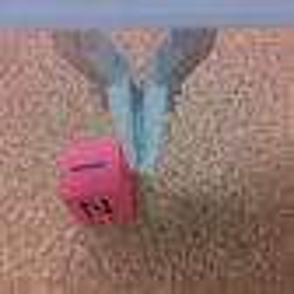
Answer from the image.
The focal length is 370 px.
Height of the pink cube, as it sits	3.6 centimeters.
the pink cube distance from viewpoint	20.0 centimeters.
